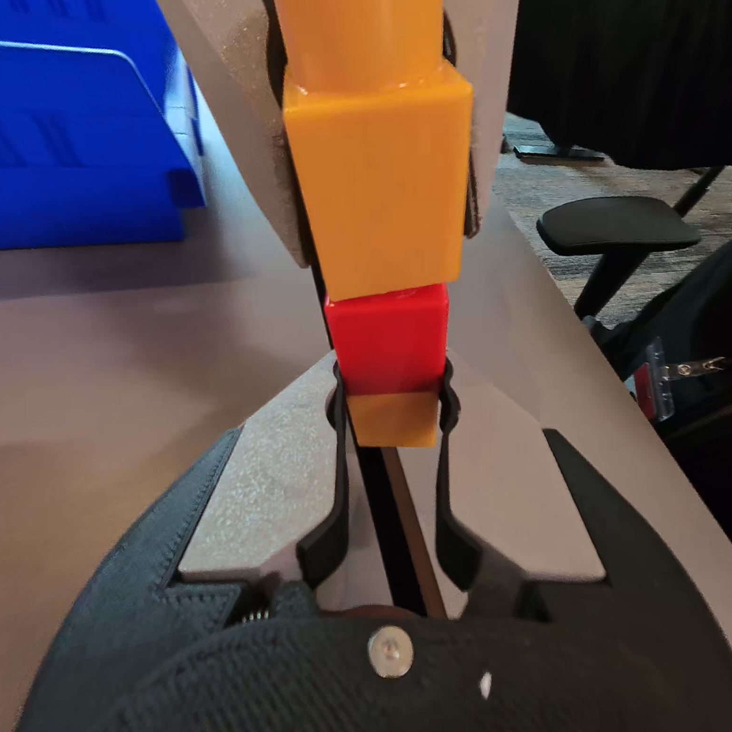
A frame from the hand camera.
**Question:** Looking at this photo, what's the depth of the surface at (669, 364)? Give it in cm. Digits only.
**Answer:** 33.9

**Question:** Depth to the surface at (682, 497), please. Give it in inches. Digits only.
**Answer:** 7.5

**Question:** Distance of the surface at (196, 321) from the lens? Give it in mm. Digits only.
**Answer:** 227

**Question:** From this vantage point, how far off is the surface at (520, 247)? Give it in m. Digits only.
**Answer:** 0.304

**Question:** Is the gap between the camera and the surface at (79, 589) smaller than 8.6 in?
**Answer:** yes

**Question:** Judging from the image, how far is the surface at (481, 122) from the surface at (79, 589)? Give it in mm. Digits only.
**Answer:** 200

